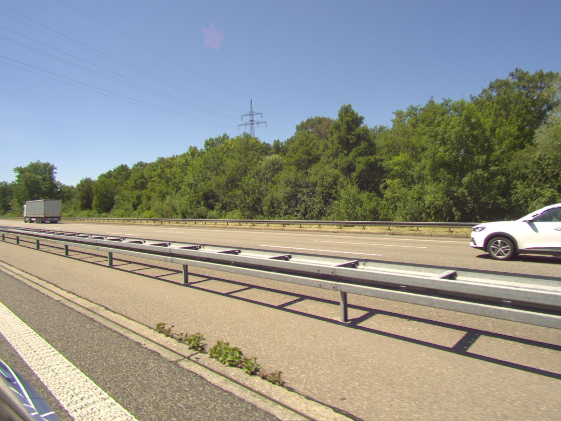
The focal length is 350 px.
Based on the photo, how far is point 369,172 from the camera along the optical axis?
32900 mm

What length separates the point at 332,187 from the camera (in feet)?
104

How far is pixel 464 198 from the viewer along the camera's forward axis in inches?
862

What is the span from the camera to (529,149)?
22.6m

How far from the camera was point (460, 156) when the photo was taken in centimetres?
2277

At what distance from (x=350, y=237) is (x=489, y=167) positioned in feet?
32.2

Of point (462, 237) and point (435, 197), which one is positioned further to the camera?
point (435, 197)

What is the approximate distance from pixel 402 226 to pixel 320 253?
1210cm

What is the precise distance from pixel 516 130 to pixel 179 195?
4064 centimetres

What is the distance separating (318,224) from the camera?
2734 cm

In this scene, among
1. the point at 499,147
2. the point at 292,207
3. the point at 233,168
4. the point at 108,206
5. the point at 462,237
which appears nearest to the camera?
the point at 462,237

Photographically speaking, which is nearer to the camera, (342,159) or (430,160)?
(430,160)

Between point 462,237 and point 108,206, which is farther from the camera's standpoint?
point 108,206

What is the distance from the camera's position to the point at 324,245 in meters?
15.8

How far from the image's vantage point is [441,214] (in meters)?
23.9

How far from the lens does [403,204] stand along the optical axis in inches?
990

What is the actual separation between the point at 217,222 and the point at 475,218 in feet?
78.6

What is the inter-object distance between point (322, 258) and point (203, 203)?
3583cm

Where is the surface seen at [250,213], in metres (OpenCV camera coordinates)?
(-3.06, 0.31, 36.36)

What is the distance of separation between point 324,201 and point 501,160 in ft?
46.6

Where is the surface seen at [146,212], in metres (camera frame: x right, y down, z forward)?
(-20.77, 0.36, 55.59)

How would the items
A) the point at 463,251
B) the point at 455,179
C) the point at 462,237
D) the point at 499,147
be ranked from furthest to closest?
the point at 455,179 → the point at 499,147 → the point at 462,237 → the point at 463,251

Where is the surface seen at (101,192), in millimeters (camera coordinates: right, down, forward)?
(-33975, -3430, 68158)
